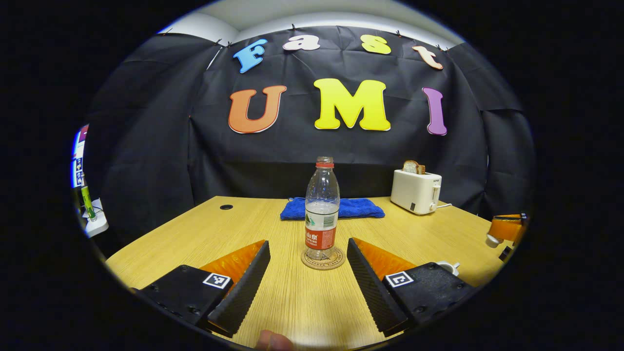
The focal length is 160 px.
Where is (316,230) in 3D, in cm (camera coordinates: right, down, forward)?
(1.0, 9.4, 23.9)

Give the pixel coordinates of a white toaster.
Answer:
[416, 190]

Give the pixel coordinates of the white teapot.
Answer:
(450, 266)

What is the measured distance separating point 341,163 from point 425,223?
41.4 centimetres

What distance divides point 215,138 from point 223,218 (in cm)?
45.8

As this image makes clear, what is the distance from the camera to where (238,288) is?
0.06 m

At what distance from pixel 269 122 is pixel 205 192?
1.734ft

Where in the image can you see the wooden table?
(292,302)

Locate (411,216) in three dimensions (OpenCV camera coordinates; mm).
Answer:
(329, 138, 419)

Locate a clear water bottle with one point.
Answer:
[321, 209]

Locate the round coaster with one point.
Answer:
(322, 263)

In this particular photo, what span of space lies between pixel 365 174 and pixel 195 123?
91.1 centimetres

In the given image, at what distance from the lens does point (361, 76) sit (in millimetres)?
572

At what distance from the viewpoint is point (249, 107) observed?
0.62 meters

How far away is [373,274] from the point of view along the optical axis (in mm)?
78

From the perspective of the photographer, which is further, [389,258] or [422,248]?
[422,248]

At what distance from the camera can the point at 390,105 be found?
23.22 inches

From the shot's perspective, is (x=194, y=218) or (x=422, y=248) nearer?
(x=422, y=248)

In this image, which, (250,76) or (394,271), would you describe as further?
(250,76)

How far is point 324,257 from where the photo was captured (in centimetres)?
25.0

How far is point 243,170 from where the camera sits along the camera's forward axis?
0.66m

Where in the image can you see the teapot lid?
(492, 240)

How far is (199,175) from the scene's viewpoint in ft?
2.17
